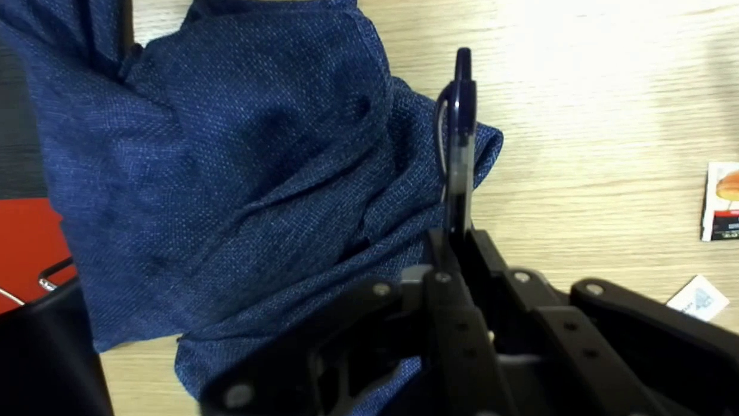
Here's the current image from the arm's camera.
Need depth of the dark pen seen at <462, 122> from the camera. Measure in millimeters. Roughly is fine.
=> approx. 147 mm
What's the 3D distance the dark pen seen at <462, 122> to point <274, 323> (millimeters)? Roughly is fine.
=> approx. 257 mm
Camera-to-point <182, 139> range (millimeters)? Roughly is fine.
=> approx. 330 mm
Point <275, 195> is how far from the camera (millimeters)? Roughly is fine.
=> approx. 285 mm
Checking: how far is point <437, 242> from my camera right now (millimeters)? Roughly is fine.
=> approx. 155 mm
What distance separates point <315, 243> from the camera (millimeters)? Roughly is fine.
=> approx. 294 mm
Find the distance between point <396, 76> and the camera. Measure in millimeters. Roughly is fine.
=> approx. 348 mm
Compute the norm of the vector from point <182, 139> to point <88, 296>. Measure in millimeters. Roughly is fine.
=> approx. 187 mm
